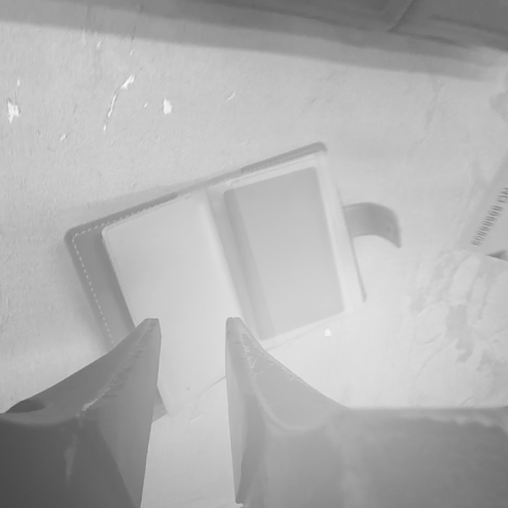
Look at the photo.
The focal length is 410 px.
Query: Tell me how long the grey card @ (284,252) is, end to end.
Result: 85 millimeters
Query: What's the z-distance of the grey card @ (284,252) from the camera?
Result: 228 millimeters
